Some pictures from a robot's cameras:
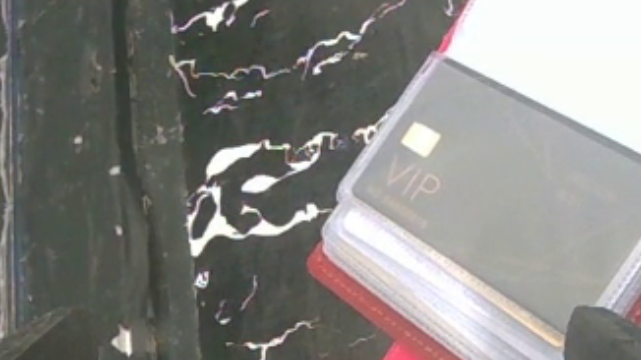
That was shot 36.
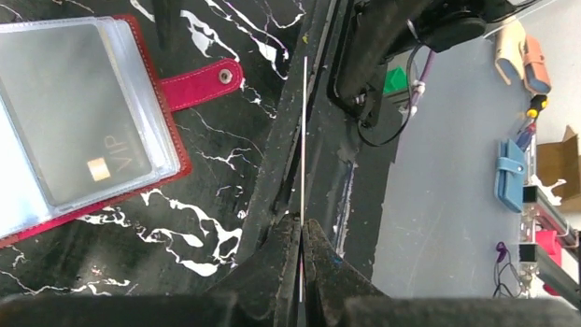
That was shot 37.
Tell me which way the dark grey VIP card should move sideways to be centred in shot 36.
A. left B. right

A

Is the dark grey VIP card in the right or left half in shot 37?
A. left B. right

A

